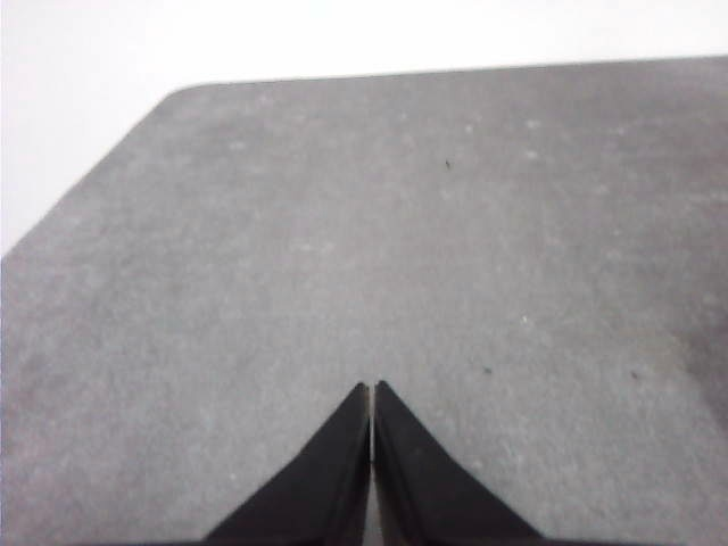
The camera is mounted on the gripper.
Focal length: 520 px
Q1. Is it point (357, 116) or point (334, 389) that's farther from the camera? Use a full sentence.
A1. Measured from the camera, the farther of point (357, 116) and point (334, 389) is point (357, 116).

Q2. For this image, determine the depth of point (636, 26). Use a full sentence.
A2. From where the picture was taken, point (636, 26) is about 66.1 centimeters away.

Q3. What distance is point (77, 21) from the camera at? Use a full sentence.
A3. Measured from the camera, point (77, 21) is 64.8 centimeters away.

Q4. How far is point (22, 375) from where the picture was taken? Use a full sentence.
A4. The depth of point (22, 375) is 29.3 centimeters.

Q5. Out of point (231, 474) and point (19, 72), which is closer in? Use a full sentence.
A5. In the depth comparison of point (231, 474) and point (19, 72), the closer one is point (231, 474).

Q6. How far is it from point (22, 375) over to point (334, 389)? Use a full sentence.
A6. Measured in 3D, the distance from point (22, 375) to point (334, 389) is 18.0 centimeters.

